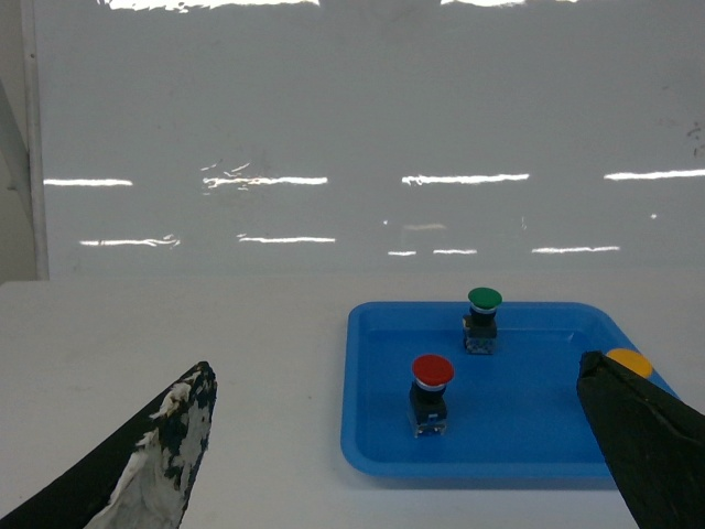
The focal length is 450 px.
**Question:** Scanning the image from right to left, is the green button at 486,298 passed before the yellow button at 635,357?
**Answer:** no

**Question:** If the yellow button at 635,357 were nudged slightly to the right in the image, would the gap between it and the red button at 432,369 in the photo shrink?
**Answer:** no

